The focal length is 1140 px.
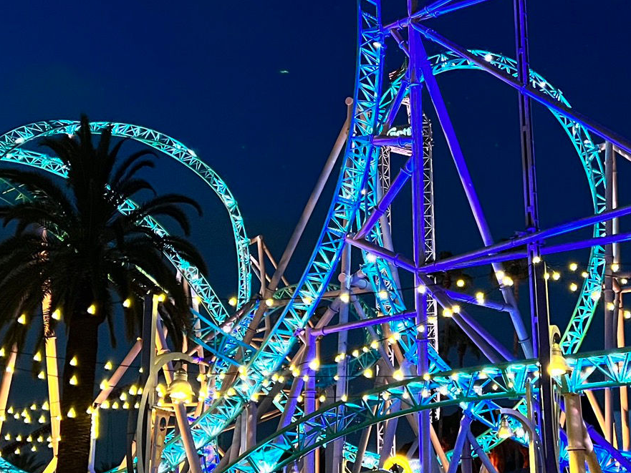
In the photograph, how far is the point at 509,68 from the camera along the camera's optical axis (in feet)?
104

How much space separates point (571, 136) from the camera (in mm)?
33438

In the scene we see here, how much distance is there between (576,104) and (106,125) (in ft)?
174

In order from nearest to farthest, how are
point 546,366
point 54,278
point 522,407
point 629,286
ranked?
point 546,366, point 54,278, point 522,407, point 629,286

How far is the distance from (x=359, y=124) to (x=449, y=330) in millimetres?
35210

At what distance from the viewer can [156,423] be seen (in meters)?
24.6

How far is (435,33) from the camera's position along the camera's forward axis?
25568mm

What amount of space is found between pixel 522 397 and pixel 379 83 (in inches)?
395

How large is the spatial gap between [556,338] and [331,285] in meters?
11.2

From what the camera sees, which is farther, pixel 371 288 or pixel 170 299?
pixel 371 288

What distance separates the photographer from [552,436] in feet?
41.1

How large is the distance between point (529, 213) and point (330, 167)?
9663mm

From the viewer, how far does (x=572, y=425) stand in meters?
21.3

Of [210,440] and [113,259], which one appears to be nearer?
[113,259]

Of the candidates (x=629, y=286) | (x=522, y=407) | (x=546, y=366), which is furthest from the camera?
(x=629, y=286)

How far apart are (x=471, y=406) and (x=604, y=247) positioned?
9.34 metres

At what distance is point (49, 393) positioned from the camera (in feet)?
109

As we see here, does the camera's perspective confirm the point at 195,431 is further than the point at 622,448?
No

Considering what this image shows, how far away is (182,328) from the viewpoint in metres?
23.9

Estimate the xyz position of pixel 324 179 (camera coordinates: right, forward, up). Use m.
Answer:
(0.28, 32.39, 1.63)

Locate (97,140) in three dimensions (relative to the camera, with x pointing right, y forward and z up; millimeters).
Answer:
(-7781, 41522, 3447)

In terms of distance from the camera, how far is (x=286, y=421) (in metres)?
28.7

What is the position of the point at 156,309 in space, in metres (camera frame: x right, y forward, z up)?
(-3.12, 22.89, -1.44)
